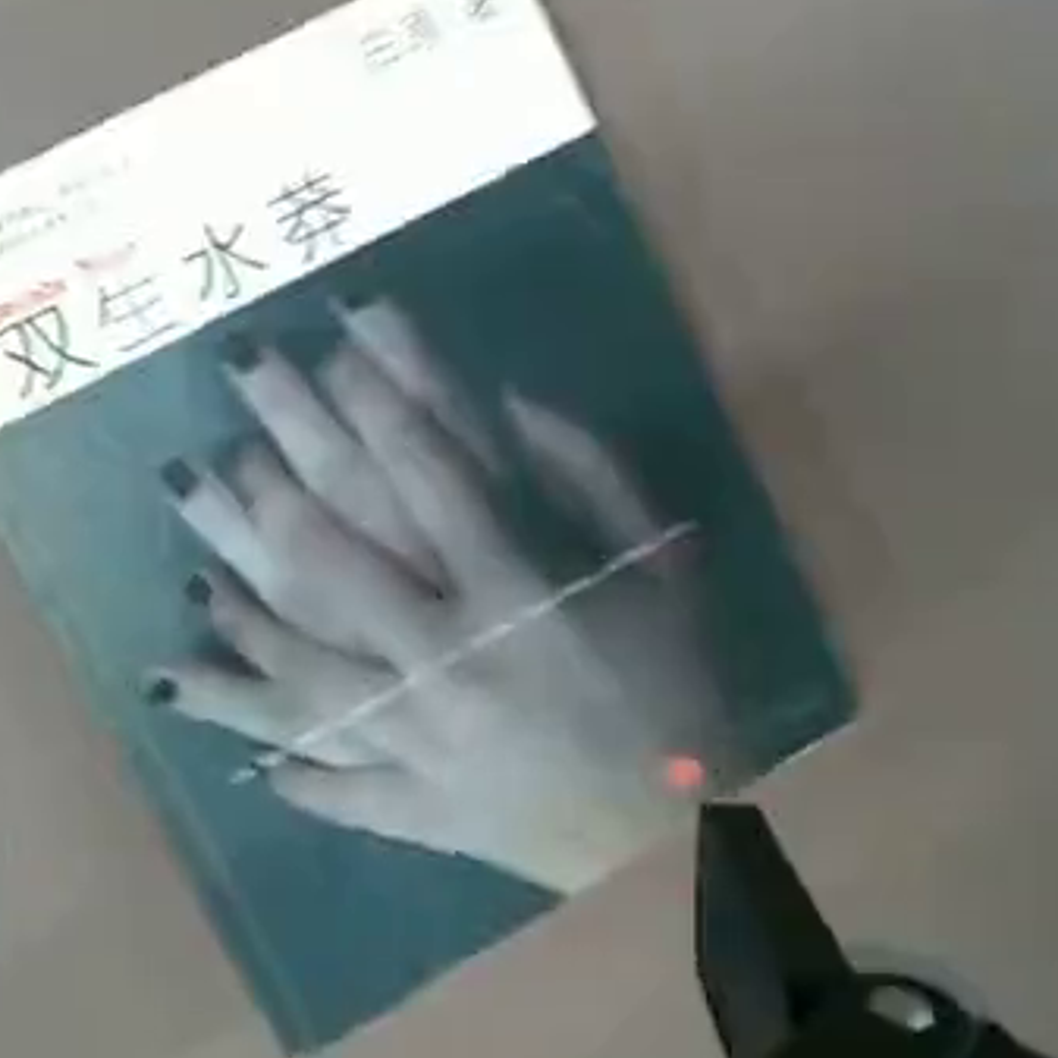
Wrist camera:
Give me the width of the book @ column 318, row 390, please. Approximately 0.162 metres
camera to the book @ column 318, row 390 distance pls Approximately 0.282 metres
